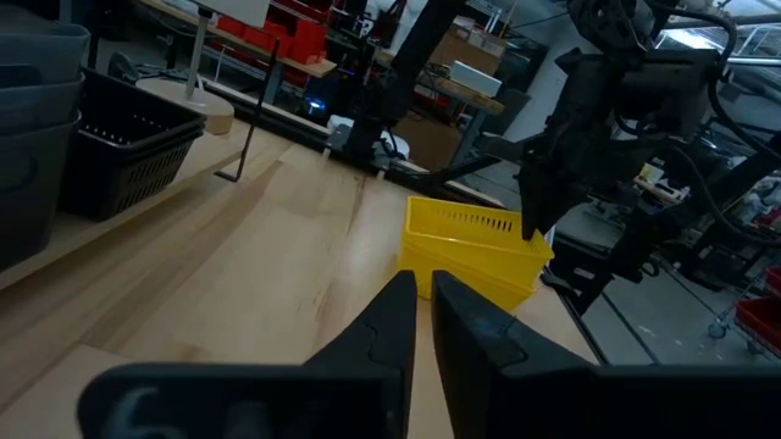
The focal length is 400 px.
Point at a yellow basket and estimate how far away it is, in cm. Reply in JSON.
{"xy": [486, 254], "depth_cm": 41.0}
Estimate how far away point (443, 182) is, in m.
0.793
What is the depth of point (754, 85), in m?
3.677
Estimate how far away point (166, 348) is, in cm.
26.5
